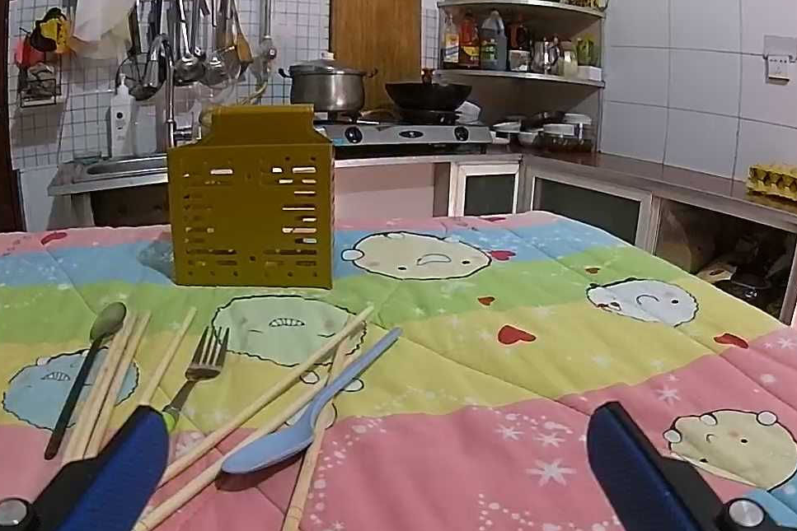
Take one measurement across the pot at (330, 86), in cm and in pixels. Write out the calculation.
Real span ≈ 24.2 cm
Edge pixels: (290, 79), (364, 87)
Apparent span = √((364 - 290)² + (87 - 79)²) = 74 px
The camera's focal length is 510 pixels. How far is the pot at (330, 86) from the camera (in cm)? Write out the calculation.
Distance from the camera = focal length × real span / apparent span = 510 × 24.2 / 74 = 166.8 cm
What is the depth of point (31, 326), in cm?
35.3
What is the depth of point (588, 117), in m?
2.068
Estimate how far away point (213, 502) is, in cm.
20.3
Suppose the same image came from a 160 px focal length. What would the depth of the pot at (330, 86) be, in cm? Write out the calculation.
Distance from the camera = focal length × real span / apparent span = 160 × 24.2 / 74 = 52.3 cm
